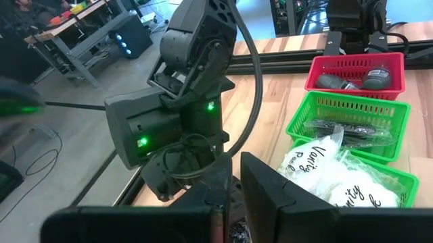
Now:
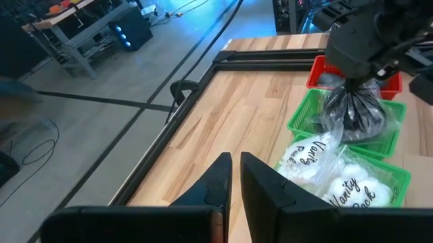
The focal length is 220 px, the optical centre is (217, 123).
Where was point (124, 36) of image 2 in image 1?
[124, 44]
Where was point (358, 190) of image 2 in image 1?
[363, 198]
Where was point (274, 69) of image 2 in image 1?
[272, 72]
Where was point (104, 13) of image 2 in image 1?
[104, 22]
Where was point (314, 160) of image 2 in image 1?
[314, 166]
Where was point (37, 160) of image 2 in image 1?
[40, 171]
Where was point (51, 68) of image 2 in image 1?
[54, 78]
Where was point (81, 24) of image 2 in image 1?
[82, 34]
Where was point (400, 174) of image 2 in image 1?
[407, 179]
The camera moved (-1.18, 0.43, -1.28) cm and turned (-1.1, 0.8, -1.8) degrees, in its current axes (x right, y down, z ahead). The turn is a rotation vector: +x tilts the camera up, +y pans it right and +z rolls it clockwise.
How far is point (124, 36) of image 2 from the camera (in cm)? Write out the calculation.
Same point in image 1: (124, 44)
Lens distortion: small
With the camera's turn undone = (124, 44) rotated by (1.1, -0.8, 1.8) degrees = (122, 36)
Disparity in x = 122 - 124 = -2 px, too small to triangulate
Estimated depth: about 327.4 cm
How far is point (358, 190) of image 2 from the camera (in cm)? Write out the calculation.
Same point in image 1: (363, 198)
Lens distortion: small
With the camera's turn undone = (363, 198) rotated by (1.1, -0.8, 1.8) degrees = (355, 197)
Disparity in y = 197 - 190 = 7 px, too small to triangulate
Estimated depth: about 26.0 cm
